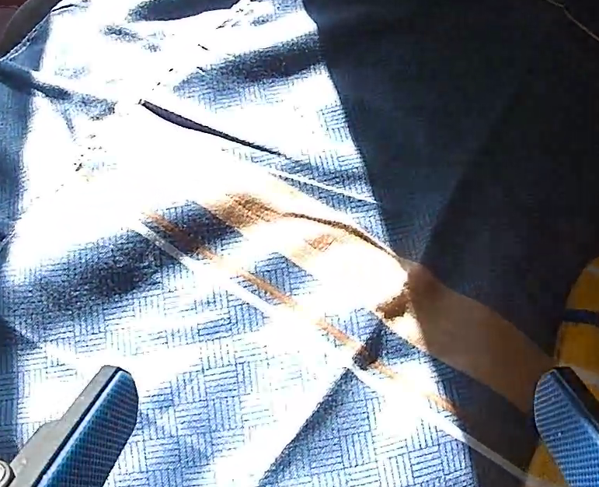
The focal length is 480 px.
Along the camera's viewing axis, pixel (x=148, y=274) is 17 centimeters out.
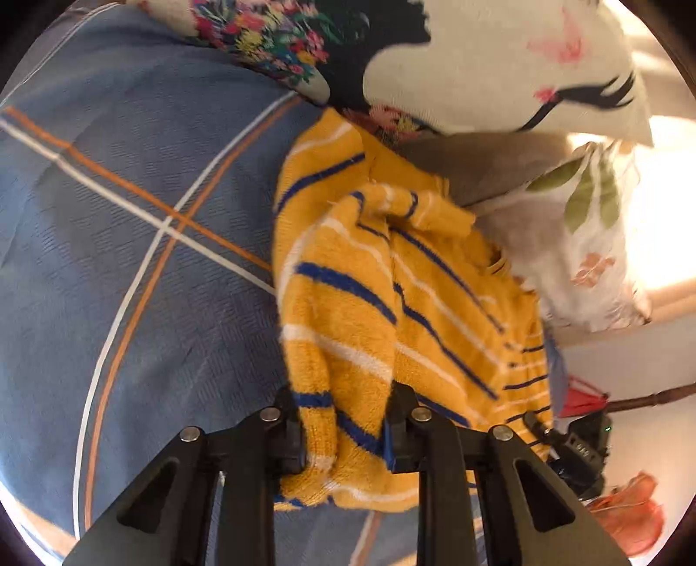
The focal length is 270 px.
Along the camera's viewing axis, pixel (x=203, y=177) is 11 centimeters out.
